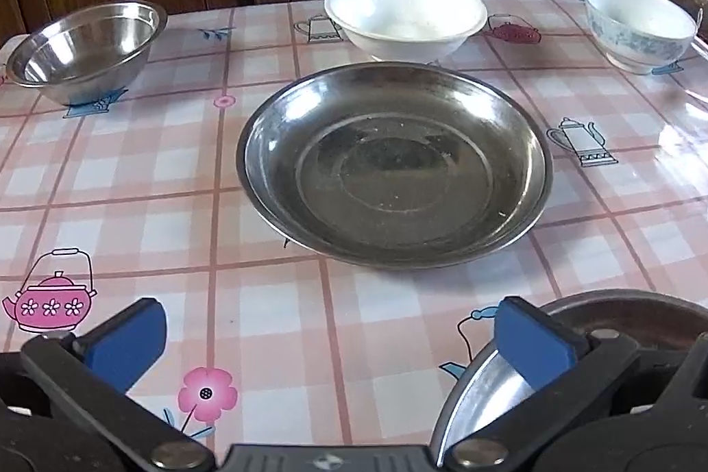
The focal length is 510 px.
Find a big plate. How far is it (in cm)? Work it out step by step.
Location: (388, 165)
Edge pixels: (238, 150), (551, 181)
Size in the image = sqrt((551 - 238)**2 + (181 - 150)**2) = 315 px
True size ~ 20.8 cm
Distance from the camera = focal length * true size / size in the image = 510 * 20.8 / 315 = 33.7 cm
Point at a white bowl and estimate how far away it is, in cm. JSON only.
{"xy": [640, 14], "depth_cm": 48.3}
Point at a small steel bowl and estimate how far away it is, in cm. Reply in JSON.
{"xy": [84, 57], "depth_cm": 48.3}
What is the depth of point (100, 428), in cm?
6.5
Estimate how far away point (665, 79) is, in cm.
45.9
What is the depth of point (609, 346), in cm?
8.6
